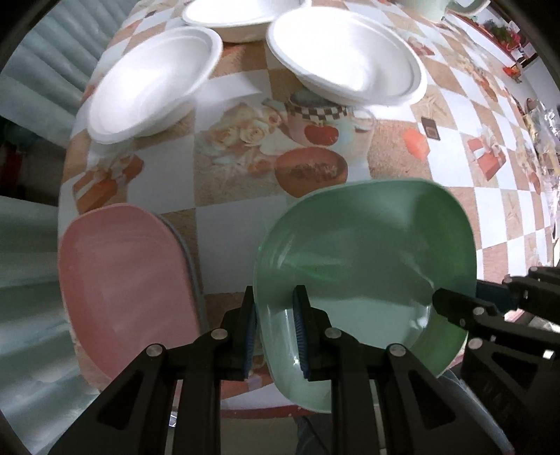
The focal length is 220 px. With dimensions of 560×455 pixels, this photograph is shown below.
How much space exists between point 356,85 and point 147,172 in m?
0.21

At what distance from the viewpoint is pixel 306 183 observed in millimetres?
157

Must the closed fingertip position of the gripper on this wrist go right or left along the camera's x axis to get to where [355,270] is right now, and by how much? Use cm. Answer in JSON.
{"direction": "right", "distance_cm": 5.1}

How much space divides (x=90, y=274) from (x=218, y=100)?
0.21 metres

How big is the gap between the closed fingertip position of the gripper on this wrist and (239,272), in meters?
0.04

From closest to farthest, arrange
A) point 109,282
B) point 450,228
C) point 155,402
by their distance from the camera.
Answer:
point 155,402 → point 450,228 → point 109,282

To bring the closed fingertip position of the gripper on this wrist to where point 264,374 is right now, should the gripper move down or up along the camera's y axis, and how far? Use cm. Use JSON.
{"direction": "down", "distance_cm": 7.5}

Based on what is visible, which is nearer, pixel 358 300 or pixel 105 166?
pixel 358 300

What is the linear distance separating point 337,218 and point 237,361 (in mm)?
92

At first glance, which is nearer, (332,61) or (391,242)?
(391,242)

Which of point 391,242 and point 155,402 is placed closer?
point 155,402

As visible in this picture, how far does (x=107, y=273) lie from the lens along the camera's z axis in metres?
0.15

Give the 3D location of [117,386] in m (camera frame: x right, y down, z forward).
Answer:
(-0.051, 0.048, 0.043)

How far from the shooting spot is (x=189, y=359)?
61 millimetres

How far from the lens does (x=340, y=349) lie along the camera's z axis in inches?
2.58

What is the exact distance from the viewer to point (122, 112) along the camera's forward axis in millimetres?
144

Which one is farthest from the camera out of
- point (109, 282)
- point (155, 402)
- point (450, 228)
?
point (109, 282)

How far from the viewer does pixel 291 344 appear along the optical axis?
0.423 ft

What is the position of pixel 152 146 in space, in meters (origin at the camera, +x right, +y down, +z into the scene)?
(-0.115, -0.085, 0.165)

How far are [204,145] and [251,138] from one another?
1.56 inches

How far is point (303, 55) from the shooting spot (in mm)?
164

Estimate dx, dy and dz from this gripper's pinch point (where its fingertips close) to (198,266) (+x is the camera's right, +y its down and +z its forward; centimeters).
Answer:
(-5.9, -1.3, 2.7)

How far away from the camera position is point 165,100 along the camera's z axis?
16.4cm

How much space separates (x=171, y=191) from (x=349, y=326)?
169mm

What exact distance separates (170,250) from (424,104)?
0.28 meters

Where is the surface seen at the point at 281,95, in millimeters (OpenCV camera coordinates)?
(5, -126, 162)

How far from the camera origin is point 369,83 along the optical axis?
160 millimetres
